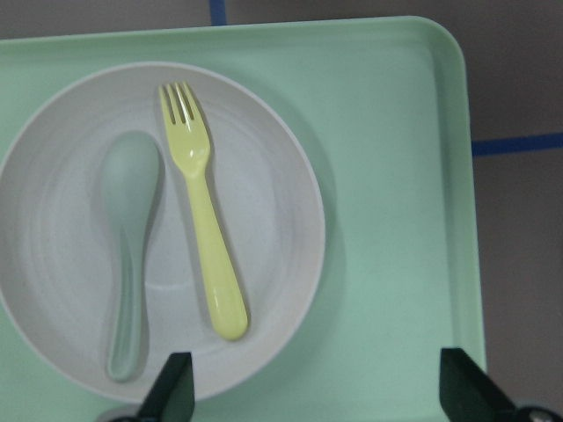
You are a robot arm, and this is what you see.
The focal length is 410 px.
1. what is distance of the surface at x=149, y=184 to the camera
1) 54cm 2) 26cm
2
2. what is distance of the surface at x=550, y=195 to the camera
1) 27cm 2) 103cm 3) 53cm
1
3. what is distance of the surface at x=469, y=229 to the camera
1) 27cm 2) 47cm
1
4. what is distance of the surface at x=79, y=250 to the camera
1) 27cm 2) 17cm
1
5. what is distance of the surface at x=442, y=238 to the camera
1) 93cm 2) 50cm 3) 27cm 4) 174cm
3
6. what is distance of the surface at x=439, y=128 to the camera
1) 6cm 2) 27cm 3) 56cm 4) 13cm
2
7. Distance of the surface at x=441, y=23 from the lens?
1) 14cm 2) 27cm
2
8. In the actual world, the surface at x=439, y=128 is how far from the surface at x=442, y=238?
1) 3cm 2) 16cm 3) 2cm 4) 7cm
4
